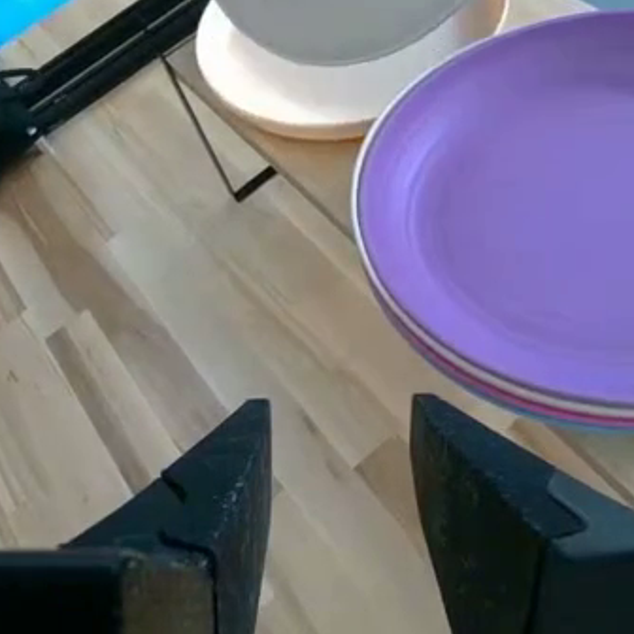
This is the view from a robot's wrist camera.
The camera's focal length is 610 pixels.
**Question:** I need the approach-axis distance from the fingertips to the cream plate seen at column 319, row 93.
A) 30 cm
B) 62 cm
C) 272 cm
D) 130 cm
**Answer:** A

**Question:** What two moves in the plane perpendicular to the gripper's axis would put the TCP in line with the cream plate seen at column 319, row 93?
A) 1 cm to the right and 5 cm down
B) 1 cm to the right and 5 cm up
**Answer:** B

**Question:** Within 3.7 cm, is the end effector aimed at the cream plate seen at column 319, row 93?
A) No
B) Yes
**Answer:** A

